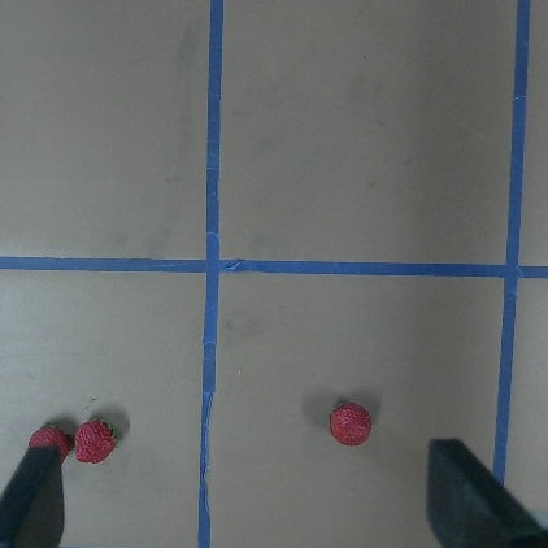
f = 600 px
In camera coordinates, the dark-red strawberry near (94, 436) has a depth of 17.9 in.
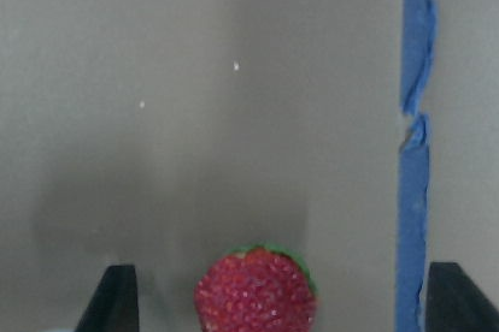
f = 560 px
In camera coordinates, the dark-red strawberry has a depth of 5.6 in.
